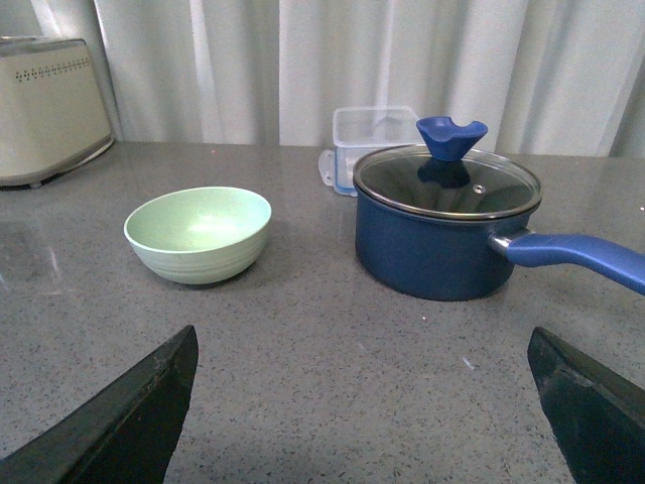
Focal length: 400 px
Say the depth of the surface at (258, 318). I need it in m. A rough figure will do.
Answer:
0.33 m
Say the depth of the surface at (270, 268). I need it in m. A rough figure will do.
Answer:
0.39 m
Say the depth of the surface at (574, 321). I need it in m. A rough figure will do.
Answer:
0.33 m
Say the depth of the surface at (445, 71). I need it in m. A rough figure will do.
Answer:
0.67 m
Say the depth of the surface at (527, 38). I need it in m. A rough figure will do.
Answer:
0.63 m
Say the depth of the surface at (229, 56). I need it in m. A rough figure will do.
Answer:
0.67 m
